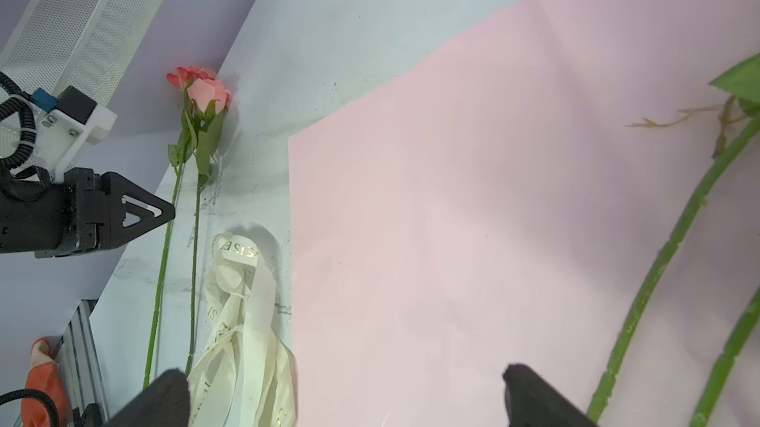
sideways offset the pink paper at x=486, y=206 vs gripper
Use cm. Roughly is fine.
Approximately 10 centimetres to the right.
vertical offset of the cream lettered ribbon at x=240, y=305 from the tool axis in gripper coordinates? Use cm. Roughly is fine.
Shift 16 centimetres down.
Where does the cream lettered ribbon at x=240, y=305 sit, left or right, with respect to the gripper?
Left, no doubt.
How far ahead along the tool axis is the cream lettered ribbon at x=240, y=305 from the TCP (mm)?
Looks like 190 millimetres.
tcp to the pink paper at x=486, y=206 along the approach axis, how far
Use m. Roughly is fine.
0.14 metres in the pointing direction.
